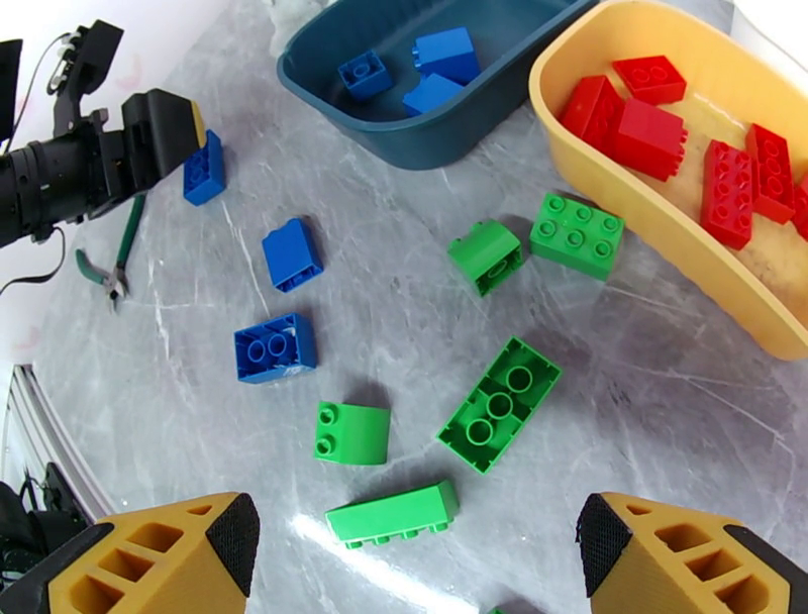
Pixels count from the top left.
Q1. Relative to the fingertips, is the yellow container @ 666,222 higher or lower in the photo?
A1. higher

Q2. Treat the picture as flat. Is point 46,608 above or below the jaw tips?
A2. below

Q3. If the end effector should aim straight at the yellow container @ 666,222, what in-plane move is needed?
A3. right: 114 millimetres, up: 44 millimetres

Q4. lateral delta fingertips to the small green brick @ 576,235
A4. right: 83 millimetres

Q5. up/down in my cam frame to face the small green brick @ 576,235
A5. up

